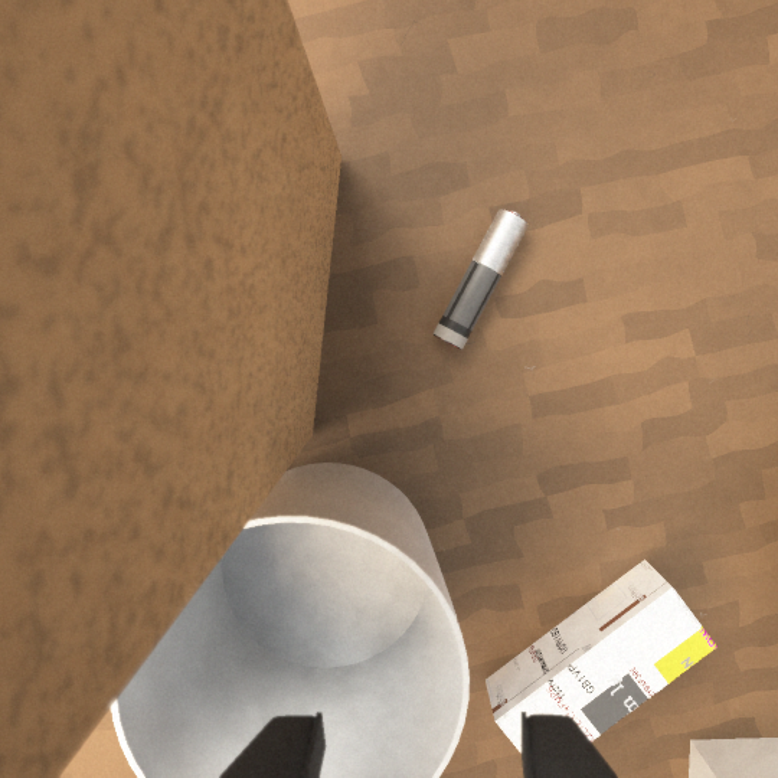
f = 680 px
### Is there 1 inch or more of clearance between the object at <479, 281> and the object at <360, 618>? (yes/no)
yes

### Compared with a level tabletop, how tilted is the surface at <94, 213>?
90 degrees

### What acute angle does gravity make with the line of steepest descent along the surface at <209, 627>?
4 degrees

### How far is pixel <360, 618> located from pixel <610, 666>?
3 inches

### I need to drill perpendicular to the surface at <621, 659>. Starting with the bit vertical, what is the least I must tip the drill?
0 degrees

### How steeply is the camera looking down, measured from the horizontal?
84 degrees

